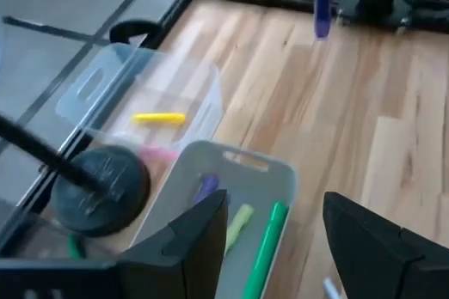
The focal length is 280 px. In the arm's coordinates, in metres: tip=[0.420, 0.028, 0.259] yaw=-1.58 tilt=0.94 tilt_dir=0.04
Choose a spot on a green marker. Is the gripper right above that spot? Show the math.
Green marker: at (267, 250)
Where the gripper would land: (279, 295)
Offset right in the picture: about -0.012 m
Offset up in the picture: about 0.045 m
Picture right, in the arm's axes = (cos(yaw), sin(yaw)) = (cos(-1.58), sin(-1.58)) = (-0.009, -1.000)
Picture up, in the arm's axes = (-sin(yaw), cos(yaw)) = (1.000, -0.009)
Move = offset right * picture right + offset up * picture up = -0.012 * (-0.009, -1.000) + 0.045 * (1.000, -0.009) = (0.045, 0.012) m
Target = tip + move = (0.420, 0.028) + (0.045, 0.012) = (0.465, 0.040) m
Distance to move = sqrt(0.045^2 + 0.012^2) = 0.047 m
Lined up (within 0.02 m)? 0.047 >= 0.02, so no
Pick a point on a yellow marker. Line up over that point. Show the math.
Yellow marker: at (160, 118)
Where the gripper would land: (279, 295)
Offset right in the picture: about -0.172 m
Offset up in the picture: about 0.246 m
Picture right, in the arm's axes = (cos(yaw), sin(yaw)) = (cos(-1.58), sin(-1.58)) = (-0.009, -1.000)
Picture up, in the arm's axes = (-sin(yaw), cos(yaw)) = (1.000, -0.009)
Move = offset right * picture right + offset up * picture up = -0.172 * (-0.009, -1.000) + 0.246 * (1.000, -0.009) = (0.248, 0.170) m
Target = tip + move = (0.420, 0.028) + (0.248, 0.170) = (0.668, 0.198) m
Distance to move = sqrt(0.248^2 + 0.170^2) = 0.301 m
Lined up to begin with (within 0.02 m)? 0.301 >= 0.02, so no
